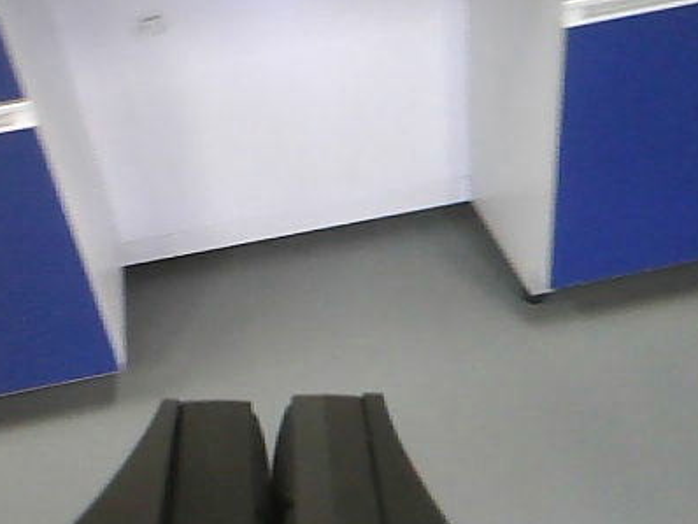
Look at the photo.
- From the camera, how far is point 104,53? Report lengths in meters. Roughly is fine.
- 1.30 m
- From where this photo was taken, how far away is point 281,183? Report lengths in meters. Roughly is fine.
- 1.52 m
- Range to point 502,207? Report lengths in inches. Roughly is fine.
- 57 in
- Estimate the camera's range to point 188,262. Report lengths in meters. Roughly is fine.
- 1.60 m
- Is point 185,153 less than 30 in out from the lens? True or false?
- false
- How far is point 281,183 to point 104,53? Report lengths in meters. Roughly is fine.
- 0.39 m
